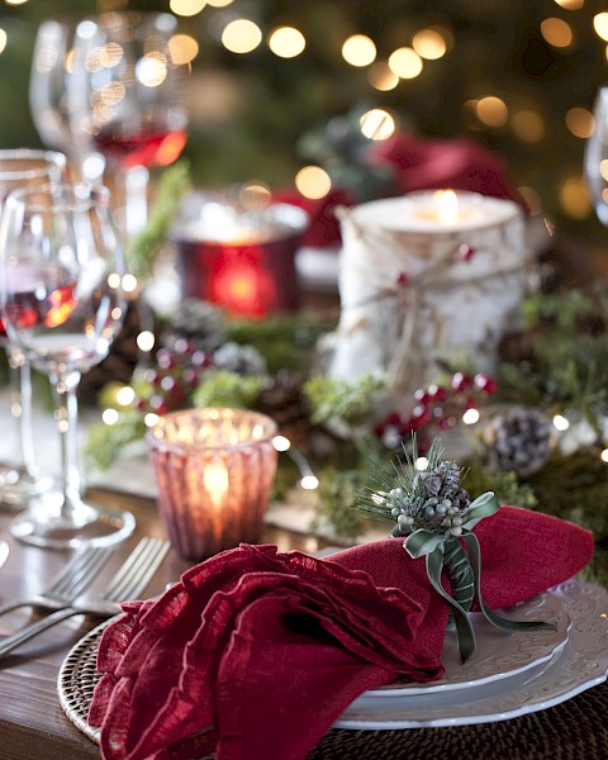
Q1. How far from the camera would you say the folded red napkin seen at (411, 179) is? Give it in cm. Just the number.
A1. 159.3

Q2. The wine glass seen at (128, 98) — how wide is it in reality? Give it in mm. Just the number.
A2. 90

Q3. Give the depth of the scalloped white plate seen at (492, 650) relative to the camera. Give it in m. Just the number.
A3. 0.856

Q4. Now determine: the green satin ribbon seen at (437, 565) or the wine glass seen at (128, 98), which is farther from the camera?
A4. wine glass

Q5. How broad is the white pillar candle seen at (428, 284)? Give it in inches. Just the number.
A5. 5.6

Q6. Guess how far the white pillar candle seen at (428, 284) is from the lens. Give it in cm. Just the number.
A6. 113.2

